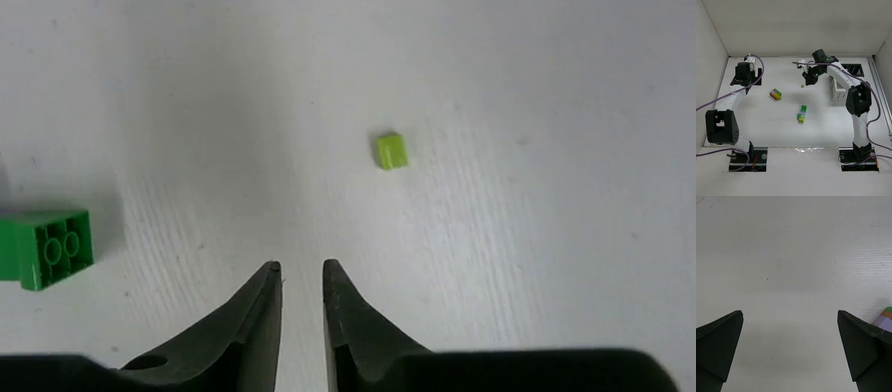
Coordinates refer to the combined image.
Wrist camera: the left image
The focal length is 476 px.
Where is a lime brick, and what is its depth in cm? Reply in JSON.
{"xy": [388, 148], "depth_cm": 24.2}
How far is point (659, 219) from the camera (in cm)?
24.6
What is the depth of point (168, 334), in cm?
27.3
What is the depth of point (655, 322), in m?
0.255
